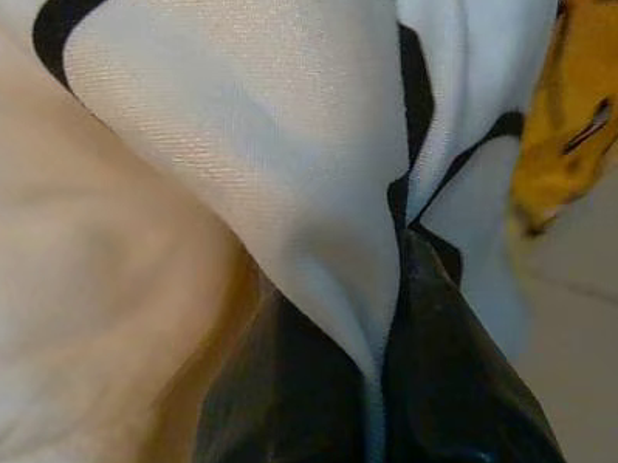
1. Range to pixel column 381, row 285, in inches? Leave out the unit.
2.7
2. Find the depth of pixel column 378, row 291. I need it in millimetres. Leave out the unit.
67
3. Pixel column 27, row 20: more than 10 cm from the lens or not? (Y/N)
N
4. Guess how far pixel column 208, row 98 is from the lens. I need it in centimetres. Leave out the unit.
6.3
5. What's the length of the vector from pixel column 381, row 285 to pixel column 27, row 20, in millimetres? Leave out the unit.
52
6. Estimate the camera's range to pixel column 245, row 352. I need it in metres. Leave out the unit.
0.065
